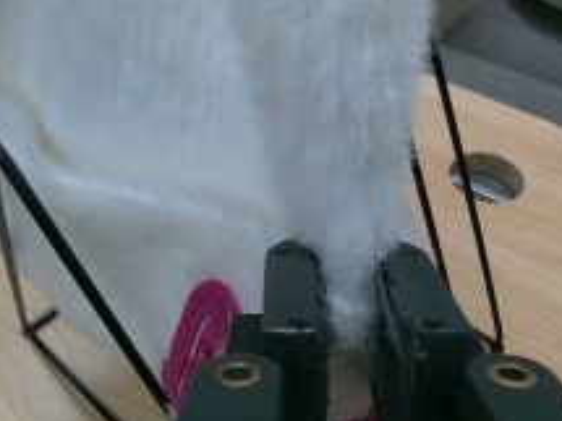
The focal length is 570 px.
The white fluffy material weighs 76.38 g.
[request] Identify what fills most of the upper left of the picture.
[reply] It is a piece of white, fluffy fabric.
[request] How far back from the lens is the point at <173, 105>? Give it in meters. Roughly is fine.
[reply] About 0.13 m
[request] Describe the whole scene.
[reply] A dark two-fingered gripper is pinching a piece of soft, white, fluffy material above a light wooden surface. Thin black rods stand on either side of the material, and something bright pink with a textured surface shows beside the gripper. A round hole is visible in the wooden surface on the right.
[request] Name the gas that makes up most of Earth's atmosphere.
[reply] Nitrogen makes up most of Earth's atmosphere.
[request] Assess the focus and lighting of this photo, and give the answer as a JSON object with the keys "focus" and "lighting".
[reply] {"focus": "slightly soft", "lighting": "even and indoor-looking, without harsh shadows"}
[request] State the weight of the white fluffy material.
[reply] The white fluffy material weighs 76.38 g.
